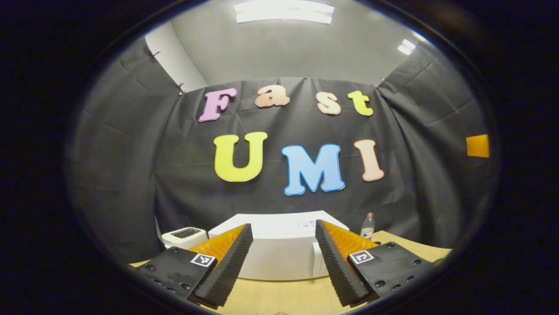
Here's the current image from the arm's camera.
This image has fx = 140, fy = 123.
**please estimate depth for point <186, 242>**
14.9 in

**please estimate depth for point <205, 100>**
38.4 in

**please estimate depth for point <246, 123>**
35.1 in

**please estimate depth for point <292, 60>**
67.1 in

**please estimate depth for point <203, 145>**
32.4 in

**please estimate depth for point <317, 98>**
37.5 in

